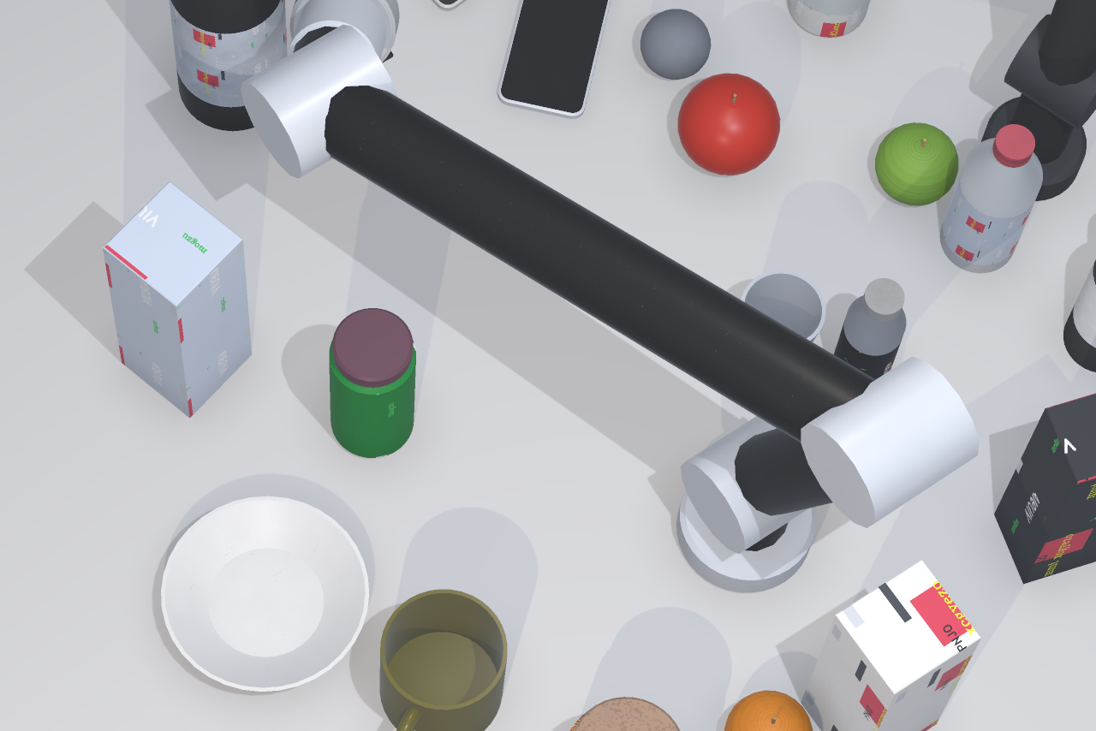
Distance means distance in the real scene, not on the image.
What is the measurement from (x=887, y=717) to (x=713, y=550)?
219 millimetres

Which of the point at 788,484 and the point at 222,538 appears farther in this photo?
the point at 222,538

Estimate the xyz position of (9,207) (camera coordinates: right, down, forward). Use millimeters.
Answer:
(-423, -124, 2560)

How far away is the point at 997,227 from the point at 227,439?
61.3cm

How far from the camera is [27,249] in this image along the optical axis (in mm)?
2546

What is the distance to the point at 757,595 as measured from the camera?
2460 millimetres

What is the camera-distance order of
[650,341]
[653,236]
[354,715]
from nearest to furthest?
[650,341]
[354,715]
[653,236]

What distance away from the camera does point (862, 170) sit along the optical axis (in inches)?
102.84

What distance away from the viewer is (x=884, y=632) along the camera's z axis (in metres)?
2.244

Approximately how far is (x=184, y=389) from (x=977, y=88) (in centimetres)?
69.8

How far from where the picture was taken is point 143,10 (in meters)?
2.638

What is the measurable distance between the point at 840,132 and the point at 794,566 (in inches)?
15.32

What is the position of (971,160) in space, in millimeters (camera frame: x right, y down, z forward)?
(323, -156, 2482)

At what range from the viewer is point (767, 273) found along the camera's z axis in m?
2.476

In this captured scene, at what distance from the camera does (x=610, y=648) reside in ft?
7.993

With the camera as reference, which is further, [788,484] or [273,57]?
[273,57]

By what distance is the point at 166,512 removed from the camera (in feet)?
8.078
